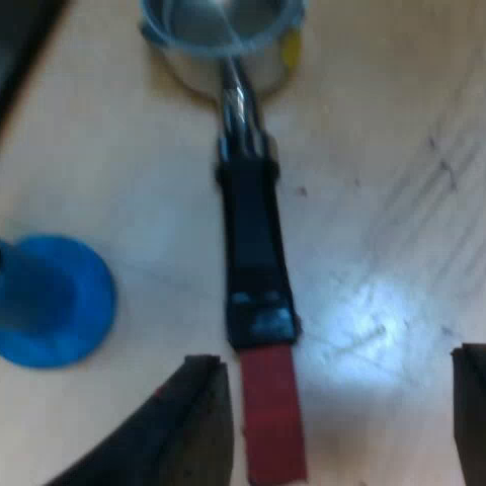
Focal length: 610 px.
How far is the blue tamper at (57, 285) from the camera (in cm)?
22.9
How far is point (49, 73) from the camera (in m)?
0.262
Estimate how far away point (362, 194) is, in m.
0.259
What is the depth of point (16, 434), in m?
0.235
